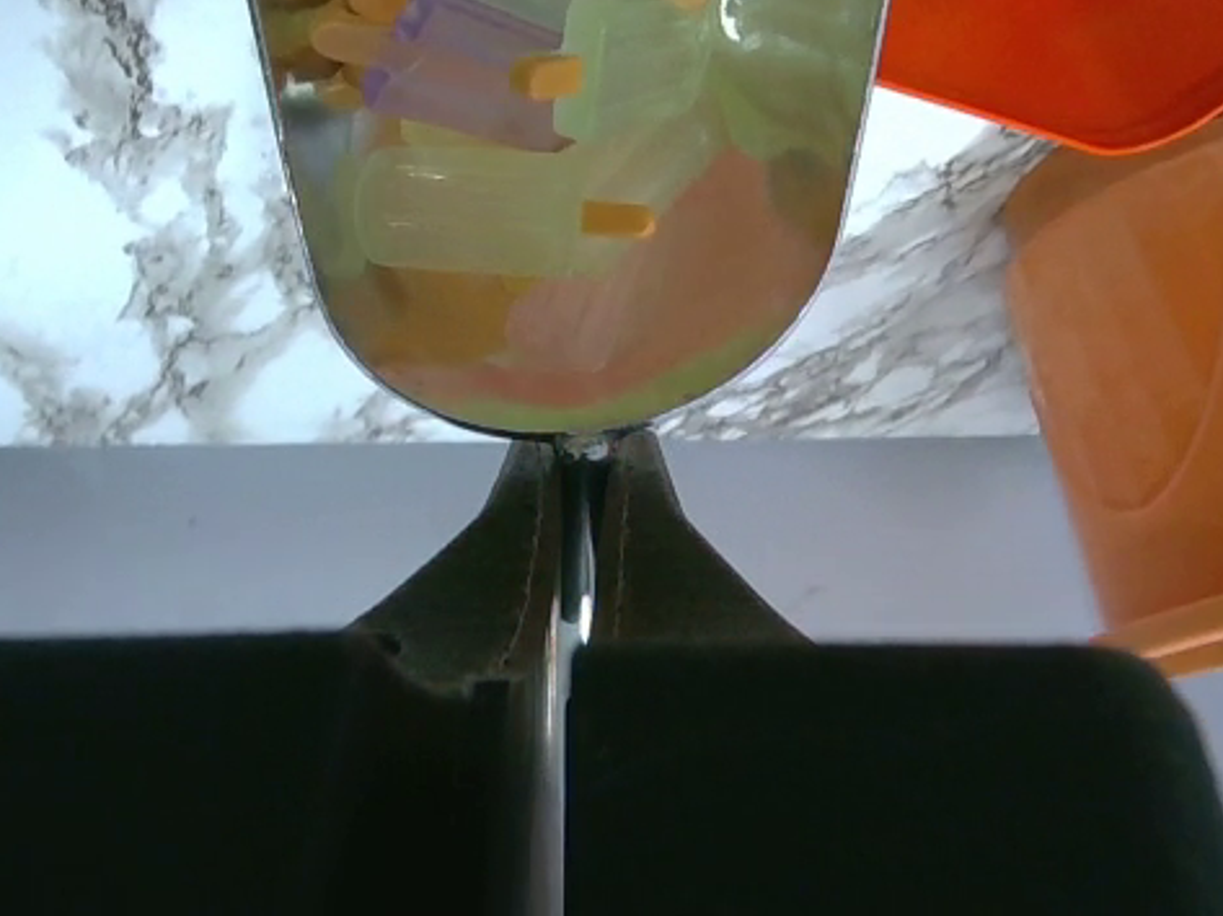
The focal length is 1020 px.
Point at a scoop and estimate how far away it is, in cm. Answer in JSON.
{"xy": [624, 239], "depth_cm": 11.7}
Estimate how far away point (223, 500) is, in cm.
49.7
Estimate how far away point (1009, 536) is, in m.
0.71
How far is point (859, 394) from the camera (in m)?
0.55
